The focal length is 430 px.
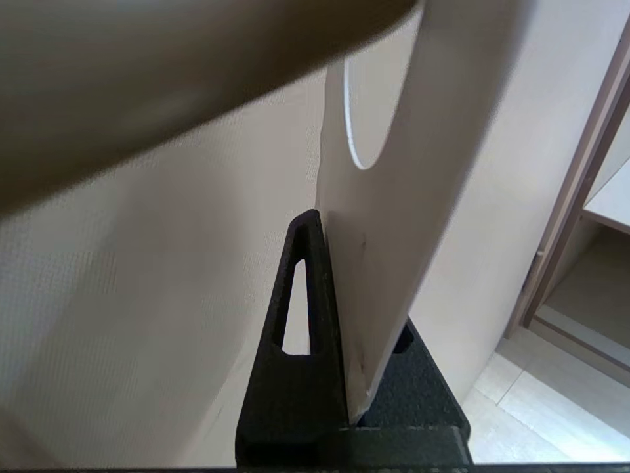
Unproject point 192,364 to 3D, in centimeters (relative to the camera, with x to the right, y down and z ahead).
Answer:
(-7.8, 8.1, 26.3)

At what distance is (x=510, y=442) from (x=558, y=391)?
19.3 cm

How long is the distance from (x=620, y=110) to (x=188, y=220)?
85.0cm

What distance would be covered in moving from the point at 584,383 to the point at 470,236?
77.9cm

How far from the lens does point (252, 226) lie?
0.252 meters

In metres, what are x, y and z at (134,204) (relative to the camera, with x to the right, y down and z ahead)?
(-0.081, -0.014, 0.184)

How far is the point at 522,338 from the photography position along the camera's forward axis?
1.195m

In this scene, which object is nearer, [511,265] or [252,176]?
[252,176]

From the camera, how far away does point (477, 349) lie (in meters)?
0.957

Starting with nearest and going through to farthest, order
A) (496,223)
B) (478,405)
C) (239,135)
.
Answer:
(239,135)
(496,223)
(478,405)

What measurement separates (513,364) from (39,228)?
4.009 ft

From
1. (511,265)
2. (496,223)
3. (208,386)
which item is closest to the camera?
(208,386)

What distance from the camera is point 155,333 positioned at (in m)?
0.227

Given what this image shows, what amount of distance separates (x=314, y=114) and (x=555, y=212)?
81.8 centimetres

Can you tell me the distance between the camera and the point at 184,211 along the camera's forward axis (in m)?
0.207

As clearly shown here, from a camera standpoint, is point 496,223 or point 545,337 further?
point 545,337

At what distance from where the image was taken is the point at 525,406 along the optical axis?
41.60 inches

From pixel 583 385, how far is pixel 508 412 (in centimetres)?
20.6

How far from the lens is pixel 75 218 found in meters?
0.166

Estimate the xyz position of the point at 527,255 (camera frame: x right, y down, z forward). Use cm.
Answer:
(44.4, 4.1, 91.7)

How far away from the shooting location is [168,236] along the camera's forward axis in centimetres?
20.7

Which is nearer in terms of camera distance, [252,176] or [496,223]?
[252,176]

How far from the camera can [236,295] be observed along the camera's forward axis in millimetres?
268
